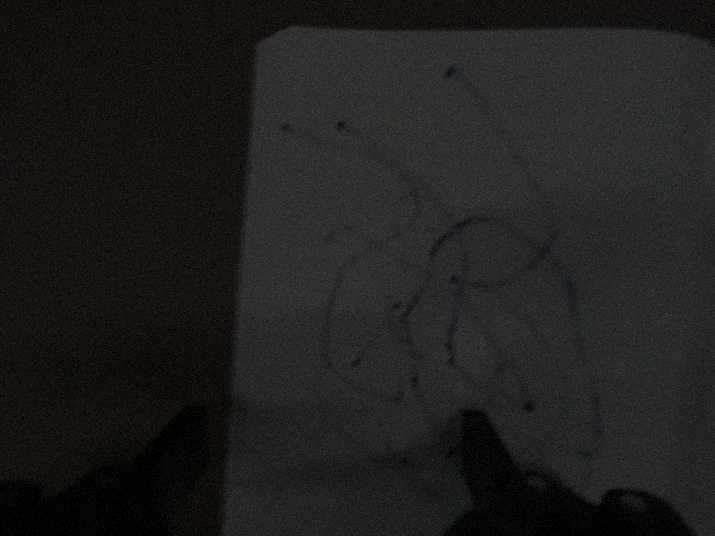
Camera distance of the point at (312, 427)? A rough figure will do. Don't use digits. Six inches
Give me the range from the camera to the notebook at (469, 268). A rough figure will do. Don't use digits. Five inches
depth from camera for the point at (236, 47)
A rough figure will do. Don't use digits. Six inches
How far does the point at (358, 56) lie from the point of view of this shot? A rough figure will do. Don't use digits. Six inches
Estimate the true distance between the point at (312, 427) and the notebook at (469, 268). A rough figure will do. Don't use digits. Three inches
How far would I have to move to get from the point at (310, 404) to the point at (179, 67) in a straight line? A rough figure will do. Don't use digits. Five inches
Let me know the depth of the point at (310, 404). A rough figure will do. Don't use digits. Six inches
